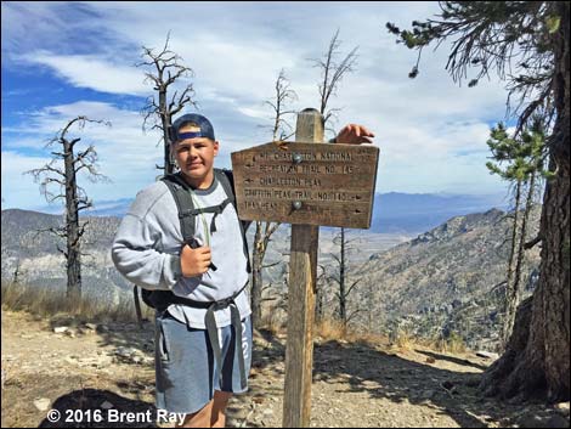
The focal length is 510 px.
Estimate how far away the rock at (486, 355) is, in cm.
873.0
